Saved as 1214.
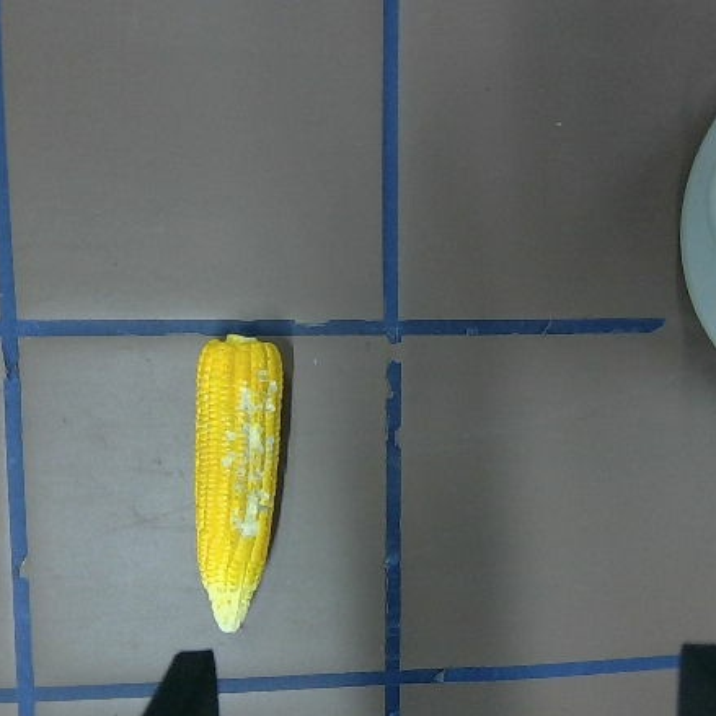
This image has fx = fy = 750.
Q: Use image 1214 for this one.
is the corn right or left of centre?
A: Left
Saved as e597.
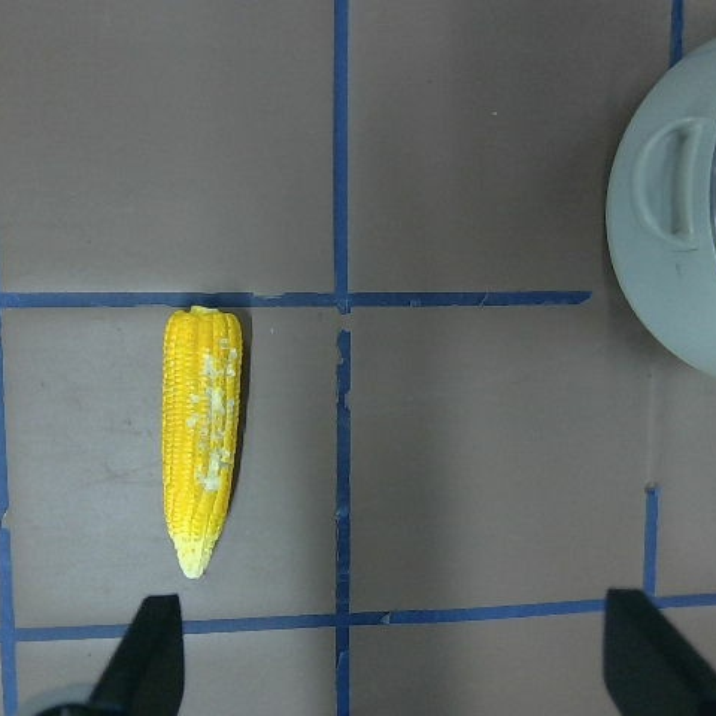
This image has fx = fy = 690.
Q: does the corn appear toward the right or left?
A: Left
